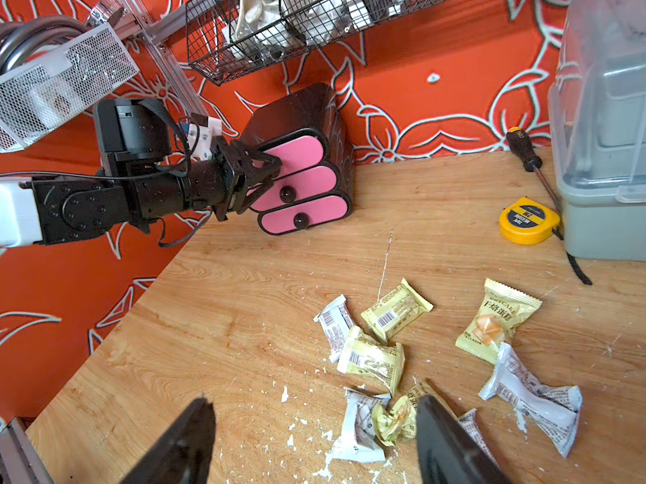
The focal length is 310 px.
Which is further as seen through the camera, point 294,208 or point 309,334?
point 294,208

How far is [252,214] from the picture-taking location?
750 mm

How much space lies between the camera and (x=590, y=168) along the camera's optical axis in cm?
31.5

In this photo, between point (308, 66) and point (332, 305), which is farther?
point (308, 66)

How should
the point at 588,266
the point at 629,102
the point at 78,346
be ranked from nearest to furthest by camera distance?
the point at 629,102
the point at 588,266
the point at 78,346

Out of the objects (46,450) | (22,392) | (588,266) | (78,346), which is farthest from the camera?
(78,346)

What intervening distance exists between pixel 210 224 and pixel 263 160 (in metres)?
0.393

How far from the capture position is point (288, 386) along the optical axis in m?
0.399

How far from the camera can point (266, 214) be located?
608mm

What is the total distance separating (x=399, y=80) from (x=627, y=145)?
1.213 ft

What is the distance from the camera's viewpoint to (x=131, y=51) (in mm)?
712

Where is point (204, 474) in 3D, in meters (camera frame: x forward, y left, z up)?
(0.087, 0.035, -0.063)

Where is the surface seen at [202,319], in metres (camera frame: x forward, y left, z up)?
(0.554, 0.223, -0.133)

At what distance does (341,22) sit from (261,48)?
13.1 cm

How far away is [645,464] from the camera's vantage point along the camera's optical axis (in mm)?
243

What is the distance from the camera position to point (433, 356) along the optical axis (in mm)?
357

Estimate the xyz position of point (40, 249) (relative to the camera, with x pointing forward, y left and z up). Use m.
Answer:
(0.594, 0.571, -0.014)

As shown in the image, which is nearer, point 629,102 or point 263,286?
point 629,102

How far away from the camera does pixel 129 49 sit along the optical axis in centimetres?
70.6

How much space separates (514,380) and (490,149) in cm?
43.2

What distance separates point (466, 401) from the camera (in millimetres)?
315

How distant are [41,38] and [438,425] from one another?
2.259ft

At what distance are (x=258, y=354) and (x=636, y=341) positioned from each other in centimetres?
42.4
